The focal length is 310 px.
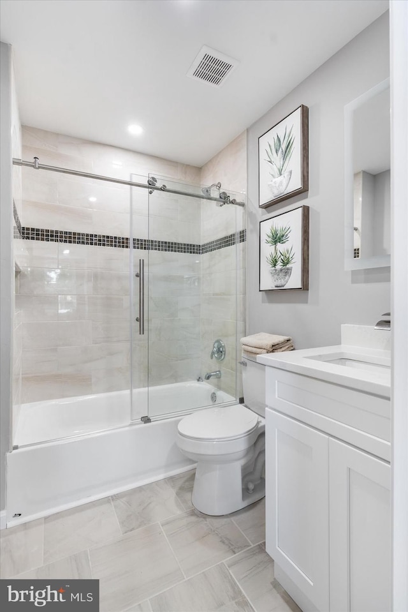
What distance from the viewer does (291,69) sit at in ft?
5.95

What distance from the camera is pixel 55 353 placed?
8.13ft

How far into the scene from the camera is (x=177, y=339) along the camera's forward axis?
2.24 meters

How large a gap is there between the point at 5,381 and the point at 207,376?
1288 mm

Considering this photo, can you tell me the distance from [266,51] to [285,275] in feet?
4.04

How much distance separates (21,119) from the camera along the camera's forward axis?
7.62ft

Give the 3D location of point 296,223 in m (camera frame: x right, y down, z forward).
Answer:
(0.56, -0.50, 1.92)

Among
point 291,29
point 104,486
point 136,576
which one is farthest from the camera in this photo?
point 104,486

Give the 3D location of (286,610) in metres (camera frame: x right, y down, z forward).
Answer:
(0.31, 1.14, 1.18)

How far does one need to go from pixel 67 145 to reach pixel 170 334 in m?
1.77

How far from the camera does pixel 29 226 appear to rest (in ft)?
7.86

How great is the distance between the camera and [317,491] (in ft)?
3.43

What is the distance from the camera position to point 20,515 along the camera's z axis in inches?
65.8

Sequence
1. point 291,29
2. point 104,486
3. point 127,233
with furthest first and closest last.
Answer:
point 127,233
point 104,486
point 291,29

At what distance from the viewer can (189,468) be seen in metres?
2.16

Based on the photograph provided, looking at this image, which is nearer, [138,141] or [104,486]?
[104,486]

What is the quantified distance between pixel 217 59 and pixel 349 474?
2.07m

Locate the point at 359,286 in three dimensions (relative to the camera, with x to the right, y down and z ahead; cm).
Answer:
(79, -10, 159)

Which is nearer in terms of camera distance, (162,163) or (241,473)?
(241,473)

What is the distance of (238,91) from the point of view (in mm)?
2004

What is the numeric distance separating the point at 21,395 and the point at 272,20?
2.78 meters

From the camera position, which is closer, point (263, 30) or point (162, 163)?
point (263, 30)

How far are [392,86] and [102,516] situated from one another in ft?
6.83
